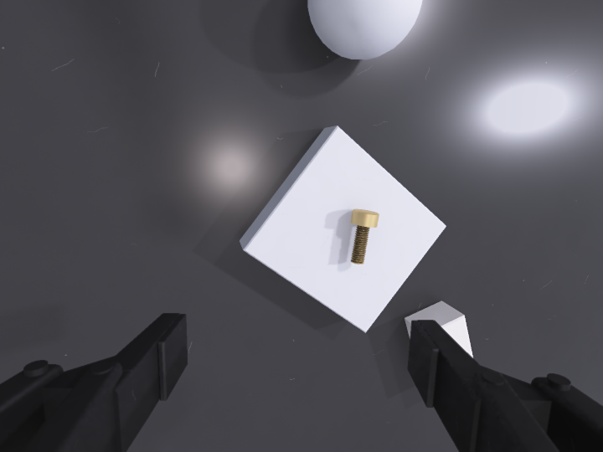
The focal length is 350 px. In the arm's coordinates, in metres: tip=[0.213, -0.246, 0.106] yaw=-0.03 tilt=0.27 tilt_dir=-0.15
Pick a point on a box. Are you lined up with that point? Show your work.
Box: pixel (326, 234)
Spot straight below the gripper: (255, 256)
Offset right in the picture ≈ 0.038 m
Offset up in the picture ≈ 0.017 m
Picture right, in the arm's axes = (cos(yaw), sin(yaw)) = (cos(-0.03), sin(-0.03)) = (1.000, -0.030)
Picture up, in the arm's axes = (-sin(yaw), cos(yaw)) = (0.030, 1.000)
Move = offset right · picture right + offset up · picture up = 0.038 · (1.000, -0.030) + 0.017 · (0.030, 1.000) = (0.039, 0.016) m
Target = tip + move = (0.213, -0.246) + (0.039, 0.016) = (0.252, -0.230) m
Length of the move = √(0.039² + 0.016²) = 0.042 m
Lined up (within 0.02 m)? 0.042 ≥ 0.02, so no
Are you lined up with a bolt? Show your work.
Bolt: pixel (362, 232)
Spot straight below the gripper: (255, 256)
Offset right in the picture ≈ 0.055 m
Offset up in the picture ≈ 0.021 m
Picture right, in the arm's axes = (cos(yaw), sin(yaw)) = (cos(-0.03), sin(-0.03)) = (1.000, -0.030)
Picture up, in the arm's axes = (-sin(yaw), cos(yaw)) = (0.030, 1.000)
Move = offset right · picture right + offset up · picture up = 0.055 · (1.000, -0.030) + 0.021 · (0.030, 1.000) = (0.056, 0.019) m
Target = tip + move = (0.213, -0.246) + (0.056, 0.019) = (0.269, -0.227) m
Length of the move = √(0.056² + 0.019²) = 0.059 m
Lined up (within 0.02 m)? 0.059 ≥ 0.02, so no
